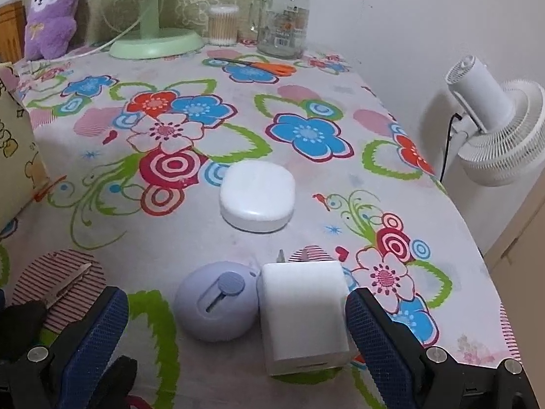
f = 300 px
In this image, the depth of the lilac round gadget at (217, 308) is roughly 13.1 cm.
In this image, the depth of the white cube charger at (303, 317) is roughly 11.5 cm.
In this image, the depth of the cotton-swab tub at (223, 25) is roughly 47.7 cm.
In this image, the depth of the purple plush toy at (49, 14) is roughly 42.0 cm.
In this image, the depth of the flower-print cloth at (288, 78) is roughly 38.0 cm.
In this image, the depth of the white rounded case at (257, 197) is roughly 17.7 cm.
